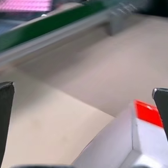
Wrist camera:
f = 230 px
Seen from the camera, which is farther off, point (55, 142) or point (72, 80)?
point (72, 80)
What's the 3D distance point (122, 6) to point (125, 126)? Give it in inches.
15.6
Tell me how far into the scene point (125, 126) sits, measured from the camera. Give it in inches.
10.4
distance from camera to point (161, 99)? Give it in inches.
4.1
the camera and point (160, 164) more than 20 inches apart? Write 1 for yes and 0 for no.
0
